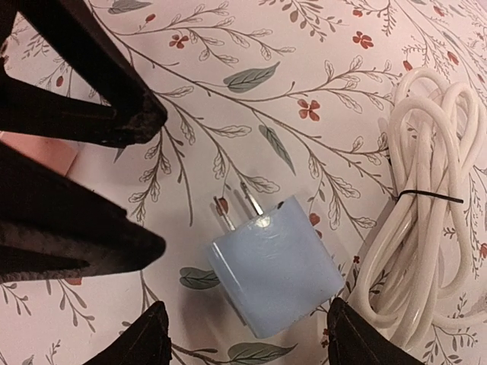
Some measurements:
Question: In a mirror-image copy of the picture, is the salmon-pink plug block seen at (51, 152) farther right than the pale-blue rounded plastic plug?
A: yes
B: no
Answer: A

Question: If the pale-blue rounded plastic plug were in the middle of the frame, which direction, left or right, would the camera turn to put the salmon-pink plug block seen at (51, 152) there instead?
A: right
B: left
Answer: B

